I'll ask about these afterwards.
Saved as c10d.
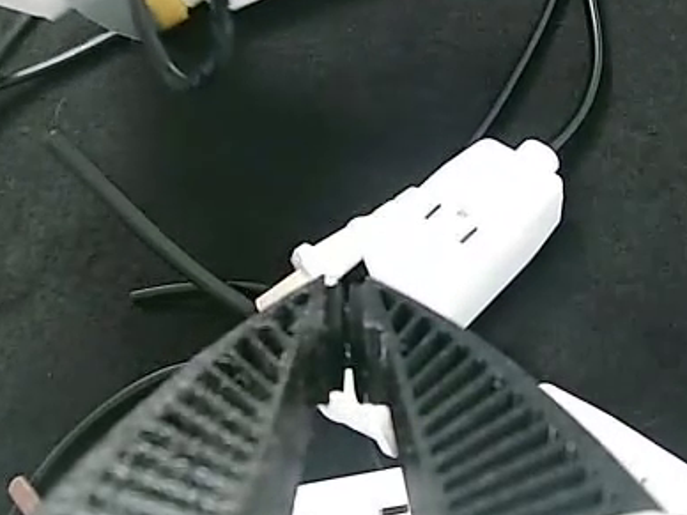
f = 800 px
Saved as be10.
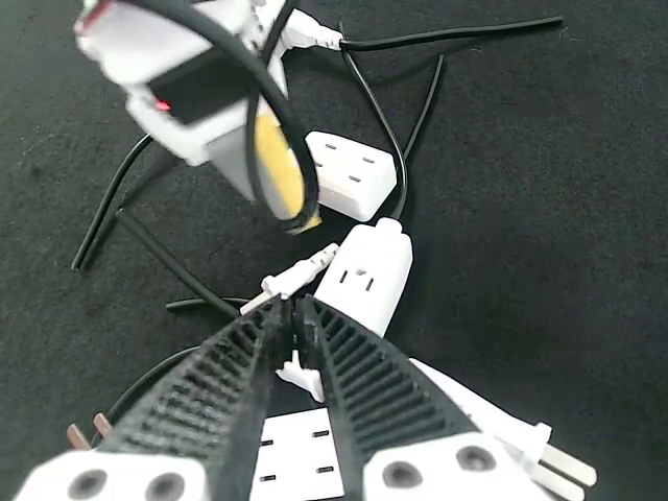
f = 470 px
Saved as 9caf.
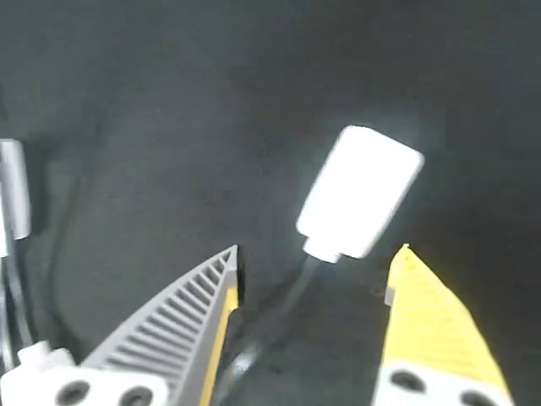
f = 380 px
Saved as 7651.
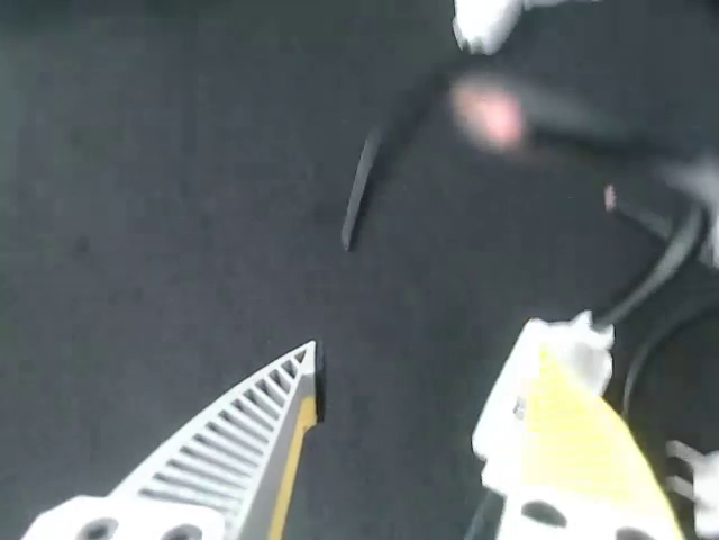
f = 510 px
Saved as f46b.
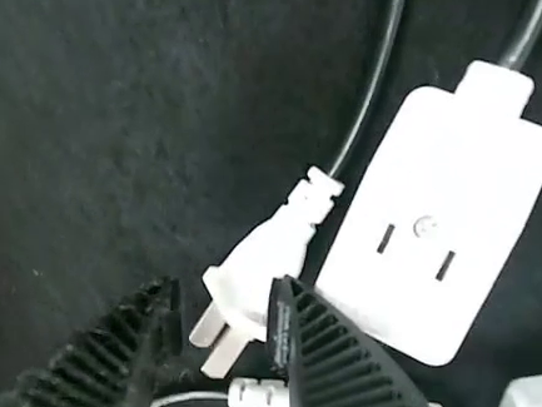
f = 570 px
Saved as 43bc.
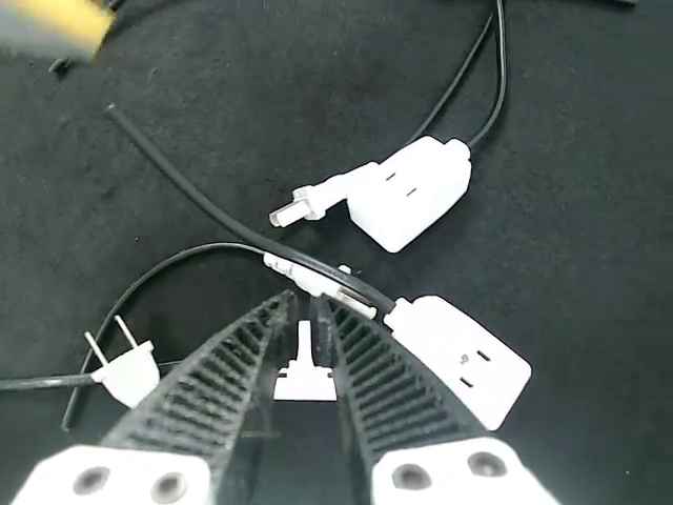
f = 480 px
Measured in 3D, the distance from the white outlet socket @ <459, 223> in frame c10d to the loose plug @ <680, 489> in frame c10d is 8 cm.
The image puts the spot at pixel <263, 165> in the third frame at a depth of 17 cm.
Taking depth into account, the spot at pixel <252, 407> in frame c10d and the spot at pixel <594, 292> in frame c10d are 12 cm apart.
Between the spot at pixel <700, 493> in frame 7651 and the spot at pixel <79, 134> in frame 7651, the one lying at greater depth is the spot at pixel <79, 134> in frame 7651.
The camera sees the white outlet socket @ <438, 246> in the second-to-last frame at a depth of 11 cm.
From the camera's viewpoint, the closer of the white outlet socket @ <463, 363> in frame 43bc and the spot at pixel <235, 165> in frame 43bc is the white outlet socket @ <463, 363> in frame 43bc.
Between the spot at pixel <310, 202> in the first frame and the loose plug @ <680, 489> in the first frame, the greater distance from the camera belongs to the spot at pixel <310, 202> in the first frame.
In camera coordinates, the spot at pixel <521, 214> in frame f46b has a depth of 11 cm.
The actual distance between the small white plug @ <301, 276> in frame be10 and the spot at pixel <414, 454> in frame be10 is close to 13 cm.
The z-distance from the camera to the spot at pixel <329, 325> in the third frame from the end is 20 cm.
